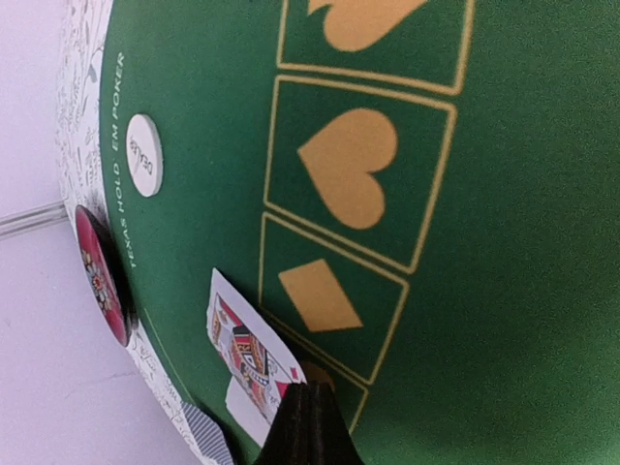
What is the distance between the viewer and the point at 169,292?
0.20 meters

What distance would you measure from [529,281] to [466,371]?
0.03m

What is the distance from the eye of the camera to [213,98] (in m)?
0.12

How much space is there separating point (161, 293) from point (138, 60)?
0.489 ft

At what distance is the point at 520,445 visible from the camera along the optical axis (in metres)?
0.07

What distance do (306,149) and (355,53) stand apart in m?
0.03

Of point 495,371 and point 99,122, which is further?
point 99,122

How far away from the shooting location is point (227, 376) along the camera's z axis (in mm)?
174

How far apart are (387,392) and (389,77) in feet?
0.30

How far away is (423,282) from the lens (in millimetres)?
79

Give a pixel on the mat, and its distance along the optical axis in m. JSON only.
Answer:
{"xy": [505, 290], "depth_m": 0.065}

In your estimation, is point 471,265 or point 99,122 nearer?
point 471,265

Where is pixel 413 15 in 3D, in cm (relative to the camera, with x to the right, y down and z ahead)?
(2.4, -4.8, 6.2)

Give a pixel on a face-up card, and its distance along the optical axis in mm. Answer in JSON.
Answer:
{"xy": [250, 352], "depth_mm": 132}

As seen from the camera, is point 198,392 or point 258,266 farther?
point 198,392

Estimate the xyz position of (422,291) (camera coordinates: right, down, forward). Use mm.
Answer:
(30, 16, 80)

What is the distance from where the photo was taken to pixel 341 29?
7.4cm

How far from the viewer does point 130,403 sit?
39.8cm

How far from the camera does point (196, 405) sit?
0.794 feet
